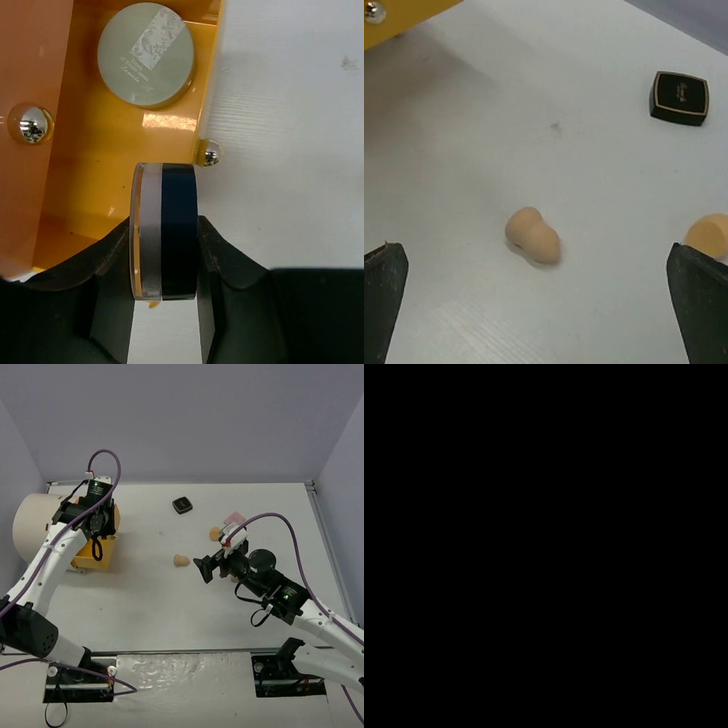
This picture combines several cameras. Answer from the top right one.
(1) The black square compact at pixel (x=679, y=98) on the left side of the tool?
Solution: No.
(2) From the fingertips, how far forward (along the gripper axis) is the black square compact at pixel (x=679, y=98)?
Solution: Estimated 0.337 meters.
